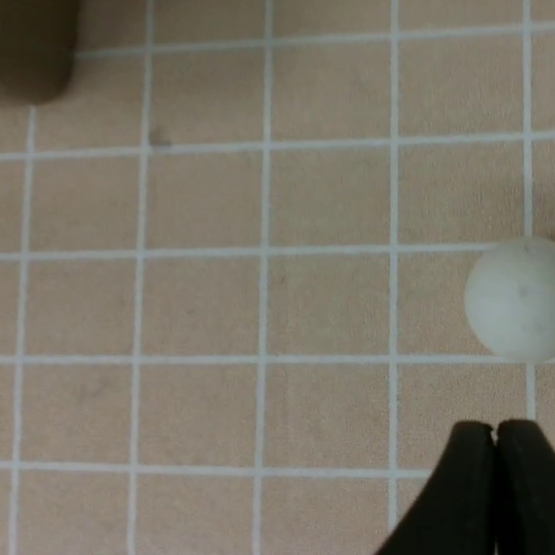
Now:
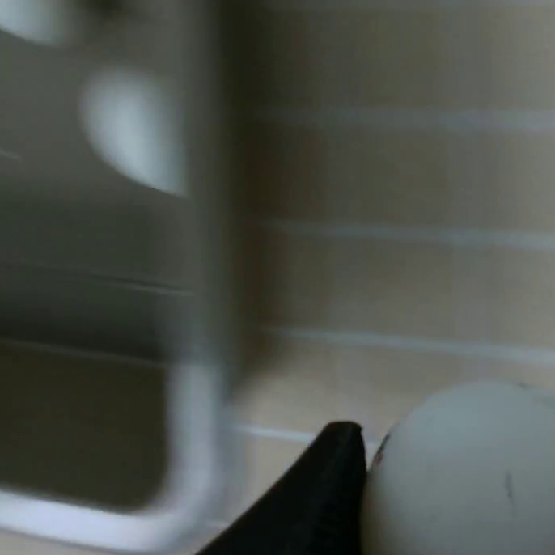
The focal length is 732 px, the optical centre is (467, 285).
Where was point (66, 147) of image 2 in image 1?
out of view
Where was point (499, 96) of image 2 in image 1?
out of view
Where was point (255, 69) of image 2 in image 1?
out of view
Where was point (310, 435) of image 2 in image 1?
[104, 155]
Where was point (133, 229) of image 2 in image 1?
out of view
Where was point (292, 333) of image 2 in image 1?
[84, 53]
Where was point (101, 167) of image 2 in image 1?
out of view
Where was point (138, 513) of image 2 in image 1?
out of view
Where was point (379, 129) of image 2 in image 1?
out of view
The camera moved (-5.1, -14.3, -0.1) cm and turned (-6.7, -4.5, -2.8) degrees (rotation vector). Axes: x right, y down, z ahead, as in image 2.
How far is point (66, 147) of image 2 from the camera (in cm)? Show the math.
Match in image 1: out of view, so can't triangulate
Depth ~ 29.2 cm
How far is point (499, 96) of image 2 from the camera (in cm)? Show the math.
Match in image 1: out of view, so can't triangulate
Depth ~ 25.0 cm
